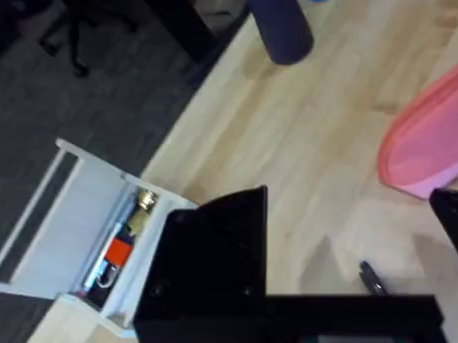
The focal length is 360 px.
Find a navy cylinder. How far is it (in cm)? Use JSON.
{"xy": [275, 9], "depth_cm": 47.2}
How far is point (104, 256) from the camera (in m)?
0.500
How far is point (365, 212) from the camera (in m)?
0.438
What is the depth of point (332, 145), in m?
0.485
